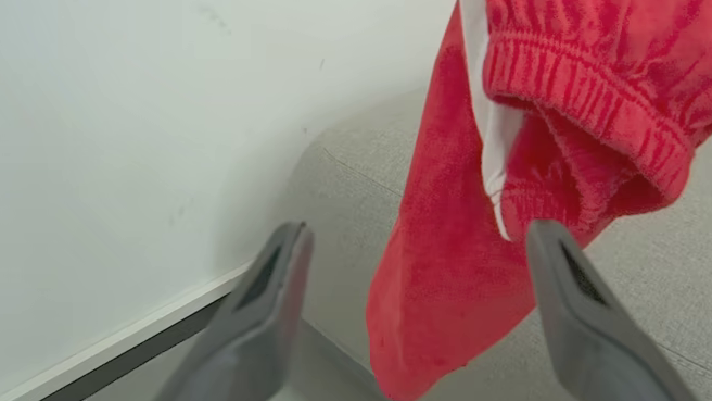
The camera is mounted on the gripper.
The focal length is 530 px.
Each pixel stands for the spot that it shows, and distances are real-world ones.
**I'd like to know the distance between the spot at (x=175, y=320) and the spot at (x=27, y=390). Round it.**
17cm

**depth from camera for the spot at (x=136, y=340)
Round it.**
70cm

**Please report the distance between the lens and the spot at (x=35, y=212). Round it.**
53cm

**What's the depth to the spot at (x=181, y=58)? Round it.**
57cm

**What's the distance from my viewpoint to the spot at (x=65, y=245)? Round it.**
57cm

**Is the spot at (x=27, y=390) further away from the camera than the spot at (x=175, y=320)?**
nope

**Checking: how far is the spot at (x=46, y=266) from my camera right now? Round it.**
57cm

